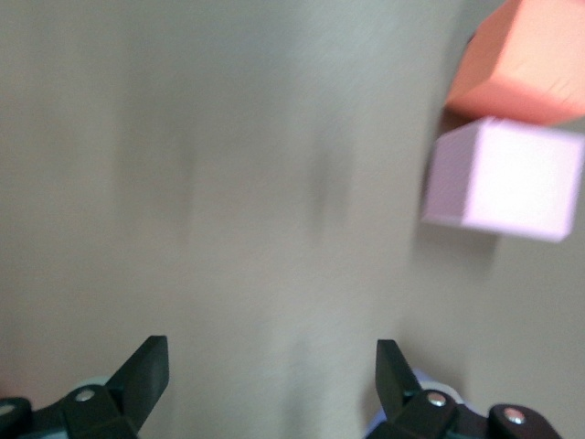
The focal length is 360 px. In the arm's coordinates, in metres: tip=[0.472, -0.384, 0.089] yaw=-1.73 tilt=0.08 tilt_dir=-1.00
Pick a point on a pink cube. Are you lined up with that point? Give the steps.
Pink cube: at (505, 176)
Spot straight below the gripper: (273, 303)
Offset right in the image ~ 0.134 m
Offset up in the image ~ 0.086 m
Image right, in the arm's axes = (cos(yaw), sin(yaw)) = (cos(-1.73), sin(-1.73)) = (-0.159, -0.987)
Image up, in the arm's axes = (-sin(yaw), cos(yaw)) = (0.987, -0.159)
Move = offset right * image right + offset up * image up = 0.134 * (-0.159, -0.987) + 0.086 * (0.987, -0.159) = (0.064, -0.146) m
Target = tip + move = (0.472, -0.384) + (0.064, -0.146) = (0.536, -0.530) m
Distance to move = sqrt(0.064**2 + (-0.146)**2) = 0.159 m
Lined up (within 0.02 m)? 0.159 >= 0.02, so no
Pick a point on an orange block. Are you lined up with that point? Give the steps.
Orange block: at (521, 72)
Spot straight below the gripper: (273, 303)
Offset right in the image ~ 0.145 m
Offset up in the image ~ 0.145 m
Image right, in the arm's axes = (cos(yaw), sin(yaw)) = (cos(-1.73), sin(-1.73)) = (-0.159, -0.987)
Image up, in the arm's axes = (-sin(yaw), cos(yaw)) = (0.987, -0.159)
Move = offset right * image right + offset up * image up = 0.145 * (-0.159, -0.987) + 0.145 * (0.987, -0.159) = (0.120, -0.166) m
Target = tip + move = (0.472, -0.384) + (0.120, -0.166) = (0.592, -0.550) m
Distance to move = sqrt(0.120**2 + (-0.166)**2) = 0.205 m
Lined up (within 0.02 m)? 0.205 >= 0.02, so no
